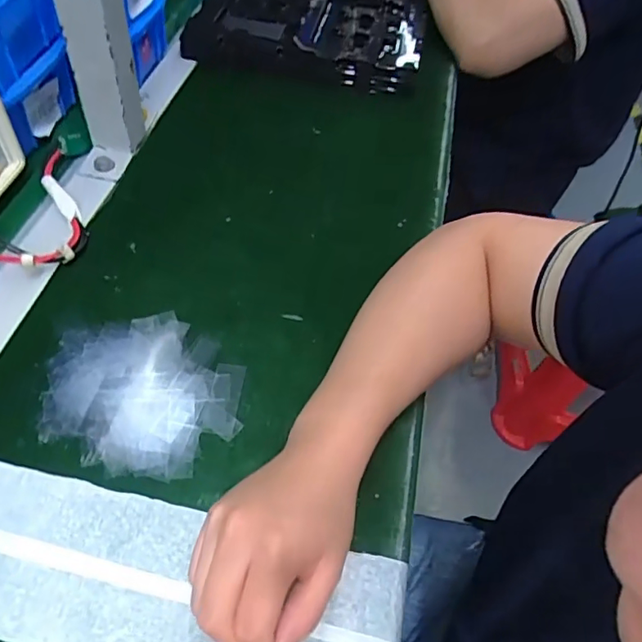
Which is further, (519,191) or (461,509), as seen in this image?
(461,509)

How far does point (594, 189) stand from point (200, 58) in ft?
2.231

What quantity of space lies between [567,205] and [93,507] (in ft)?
2.903

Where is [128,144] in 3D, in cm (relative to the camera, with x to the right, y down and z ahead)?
(-18.1, -16.5, 49.1)

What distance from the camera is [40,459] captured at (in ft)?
1.017

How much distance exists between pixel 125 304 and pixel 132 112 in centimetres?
20.2

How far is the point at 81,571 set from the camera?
0.900ft

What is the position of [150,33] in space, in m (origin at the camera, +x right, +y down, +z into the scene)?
(-0.176, -0.294, 0.548)

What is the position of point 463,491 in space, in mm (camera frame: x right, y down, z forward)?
(366, 444, 1337)

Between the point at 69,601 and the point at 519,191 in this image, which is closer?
the point at 69,601

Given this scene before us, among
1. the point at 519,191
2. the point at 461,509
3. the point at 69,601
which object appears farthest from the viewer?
the point at 461,509

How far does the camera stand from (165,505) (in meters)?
0.303

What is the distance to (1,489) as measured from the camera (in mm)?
298

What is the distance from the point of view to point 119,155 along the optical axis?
49.1 centimetres

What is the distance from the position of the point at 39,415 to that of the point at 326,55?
478mm

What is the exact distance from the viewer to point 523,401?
3.628 feet

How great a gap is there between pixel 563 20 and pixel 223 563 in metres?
0.681

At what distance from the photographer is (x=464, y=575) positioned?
46.4 cm

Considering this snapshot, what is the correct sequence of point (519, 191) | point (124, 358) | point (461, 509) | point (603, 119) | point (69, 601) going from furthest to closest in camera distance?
point (461, 509) > point (519, 191) > point (603, 119) > point (124, 358) > point (69, 601)

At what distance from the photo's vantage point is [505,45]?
0.630 meters

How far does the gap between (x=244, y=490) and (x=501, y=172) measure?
2.384 ft

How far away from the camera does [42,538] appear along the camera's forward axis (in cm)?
28.4

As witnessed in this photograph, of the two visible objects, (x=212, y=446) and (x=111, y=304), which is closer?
(x=212, y=446)
